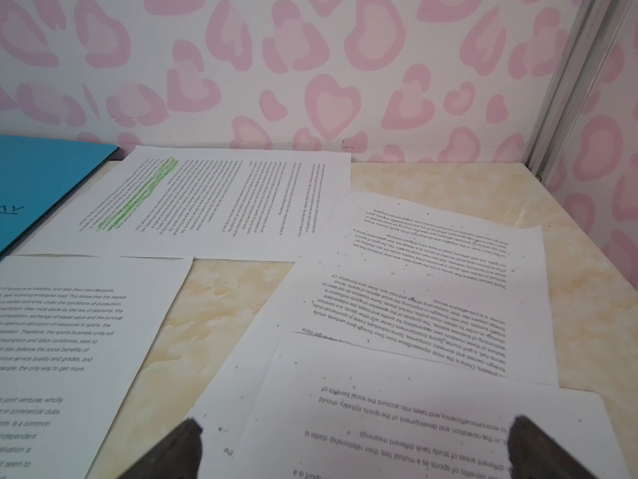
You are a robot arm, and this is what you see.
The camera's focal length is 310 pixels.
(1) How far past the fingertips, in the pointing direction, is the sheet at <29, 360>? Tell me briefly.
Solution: 94 mm more.
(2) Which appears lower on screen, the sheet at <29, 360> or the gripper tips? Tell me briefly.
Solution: The gripper tips are lower in the image.
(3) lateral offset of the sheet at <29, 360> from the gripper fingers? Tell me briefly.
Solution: Something like 211 mm to the left.
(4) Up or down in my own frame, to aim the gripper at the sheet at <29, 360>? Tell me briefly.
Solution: Move down.
